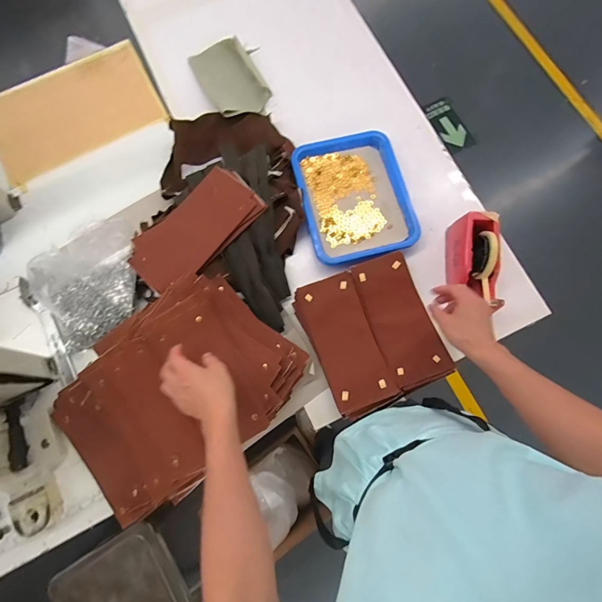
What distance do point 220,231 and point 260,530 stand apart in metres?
0.504

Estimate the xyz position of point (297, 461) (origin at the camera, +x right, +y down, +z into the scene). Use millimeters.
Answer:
(-12, 537, 1178)

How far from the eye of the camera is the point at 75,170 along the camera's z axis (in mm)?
809

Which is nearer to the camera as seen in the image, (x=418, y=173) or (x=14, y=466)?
(x=14, y=466)

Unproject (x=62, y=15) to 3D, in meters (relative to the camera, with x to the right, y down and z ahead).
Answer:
(-1.187, -1.424, 1.749)

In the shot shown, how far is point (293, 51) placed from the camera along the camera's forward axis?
880 millimetres

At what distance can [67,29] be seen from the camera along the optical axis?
5.896ft

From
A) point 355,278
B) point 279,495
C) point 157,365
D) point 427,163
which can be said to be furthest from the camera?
point 279,495

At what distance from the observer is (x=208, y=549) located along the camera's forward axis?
0.392 m

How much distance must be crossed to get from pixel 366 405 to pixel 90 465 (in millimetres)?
530

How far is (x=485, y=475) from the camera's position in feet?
1.019

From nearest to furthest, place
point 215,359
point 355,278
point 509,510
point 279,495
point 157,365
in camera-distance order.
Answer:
point 509,510 < point 215,359 < point 157,365 < point 355,278 < point 279,495

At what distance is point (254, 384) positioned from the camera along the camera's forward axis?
631 millimetres

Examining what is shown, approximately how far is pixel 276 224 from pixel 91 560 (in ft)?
3.052

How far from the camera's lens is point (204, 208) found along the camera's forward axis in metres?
0.693

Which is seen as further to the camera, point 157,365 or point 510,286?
point 510,286

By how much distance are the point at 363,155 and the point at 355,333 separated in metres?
0.397

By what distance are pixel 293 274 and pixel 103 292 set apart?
0.376 metres

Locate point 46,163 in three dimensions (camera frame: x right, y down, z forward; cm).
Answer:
(-58.8, -31.7, 81.1)

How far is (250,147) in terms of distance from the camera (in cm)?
76.2

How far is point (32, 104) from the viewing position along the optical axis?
815 mm

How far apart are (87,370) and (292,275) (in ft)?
1.377

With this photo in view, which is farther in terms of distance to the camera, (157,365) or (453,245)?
(453,245)
